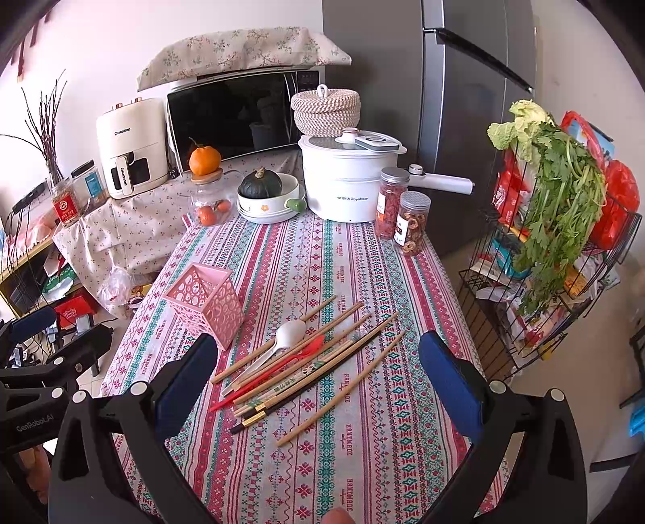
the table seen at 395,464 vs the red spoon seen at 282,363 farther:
red spoon
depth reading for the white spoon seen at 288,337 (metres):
0.338
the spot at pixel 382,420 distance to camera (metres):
0.250
